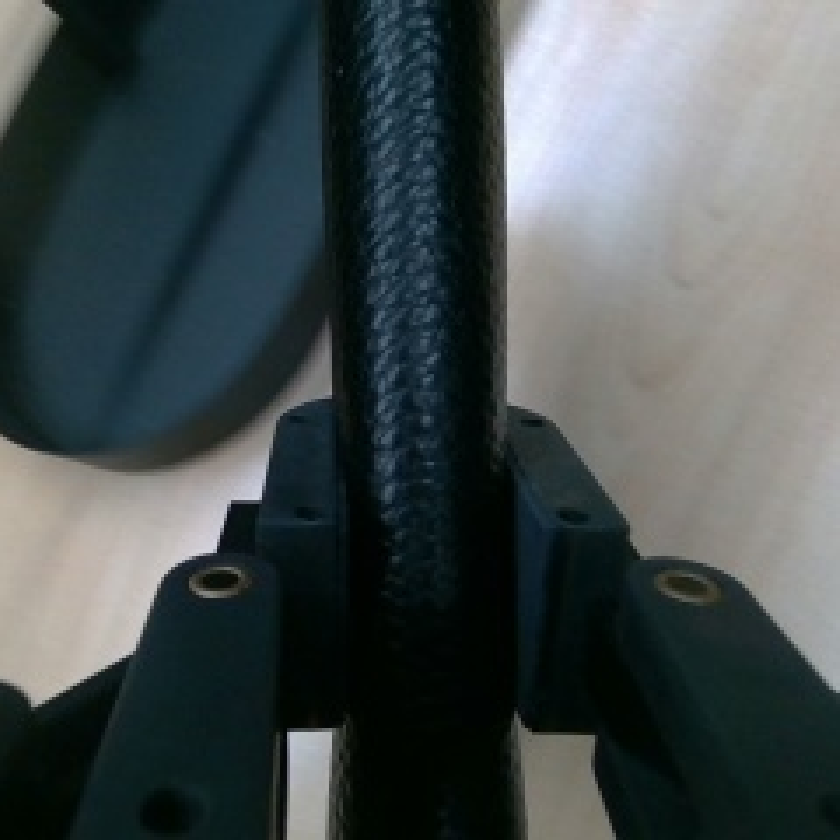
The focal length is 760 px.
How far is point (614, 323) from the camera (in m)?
0.210
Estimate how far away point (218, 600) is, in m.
0.070
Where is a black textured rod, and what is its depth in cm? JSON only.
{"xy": [411, 351], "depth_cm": 8.8}
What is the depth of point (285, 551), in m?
0.079
